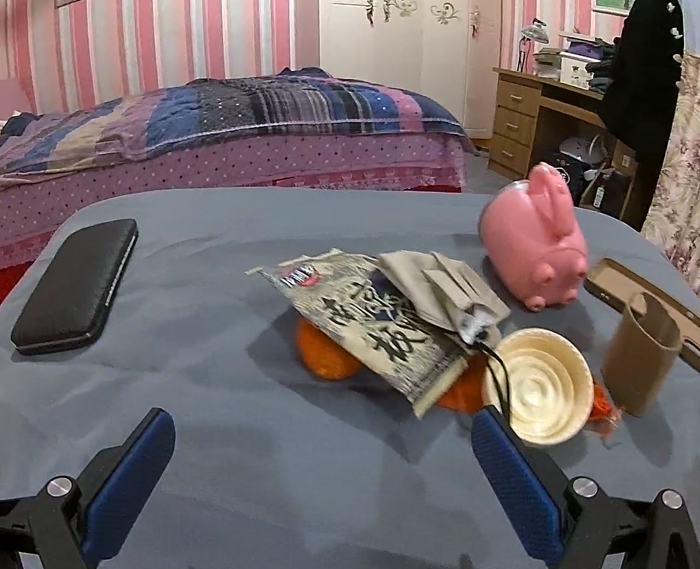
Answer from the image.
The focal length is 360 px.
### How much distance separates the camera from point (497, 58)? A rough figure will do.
247cm.

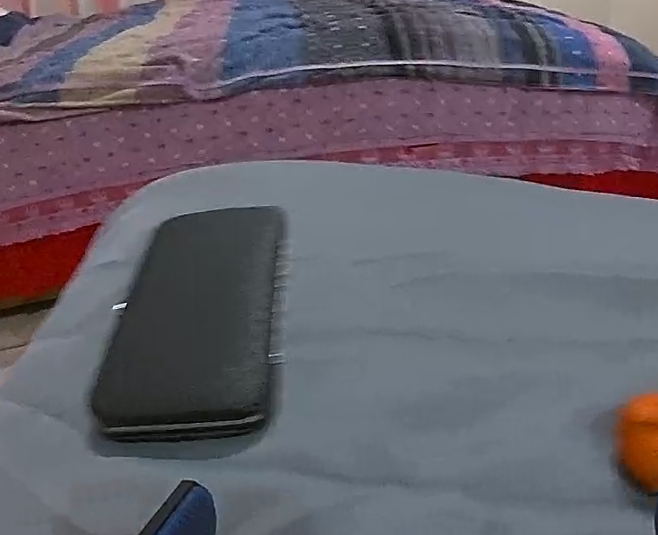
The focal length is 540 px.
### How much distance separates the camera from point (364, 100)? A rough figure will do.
98cm.

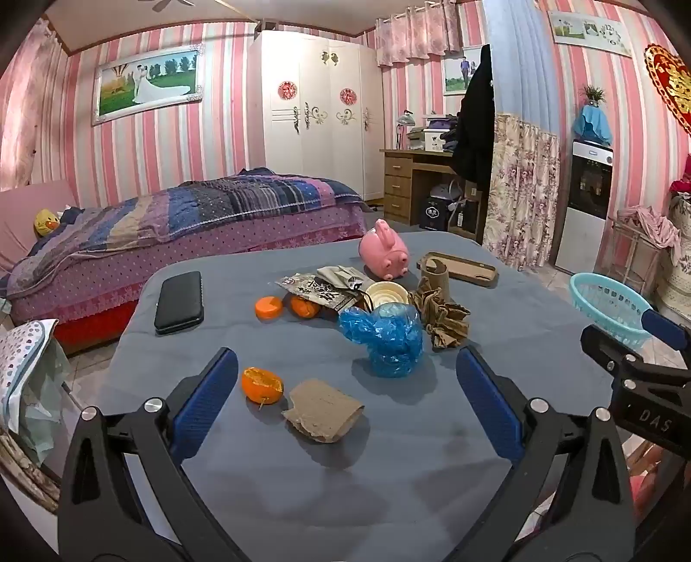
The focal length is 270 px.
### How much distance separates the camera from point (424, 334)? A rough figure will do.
32cm.

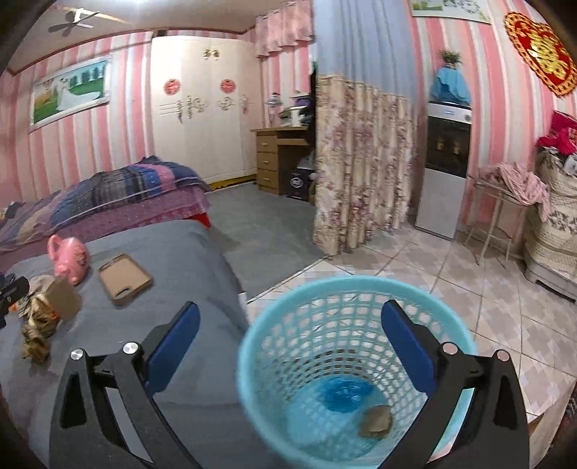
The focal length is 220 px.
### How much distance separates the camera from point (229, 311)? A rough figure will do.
29cm.

